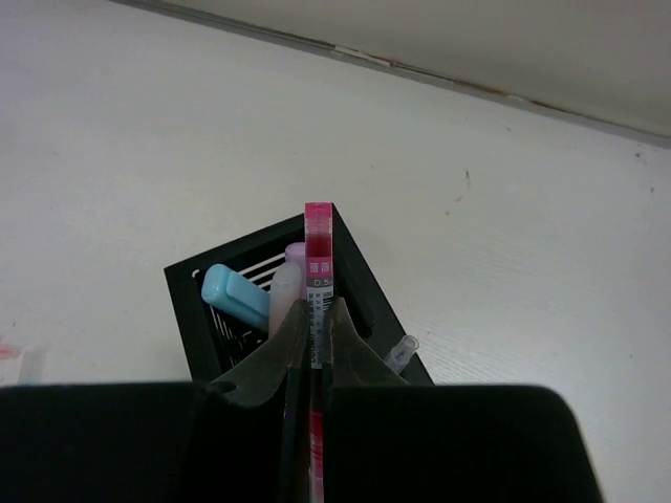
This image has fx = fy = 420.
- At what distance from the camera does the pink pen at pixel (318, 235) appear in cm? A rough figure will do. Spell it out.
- Fourteen centimetres
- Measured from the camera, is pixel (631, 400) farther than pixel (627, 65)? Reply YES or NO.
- NO
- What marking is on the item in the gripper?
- It has a barcode printed on a pale label.
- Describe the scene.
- A dark gripper holds a slim pink item above a black, square-cornered container on a white surface. Inside the container are a light blue item and some pale pink or lilac ones, with a small clear piece near its right edge. The white surface has a few dark scuff marks and meets a pale wall at the top.
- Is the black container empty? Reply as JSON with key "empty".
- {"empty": false}
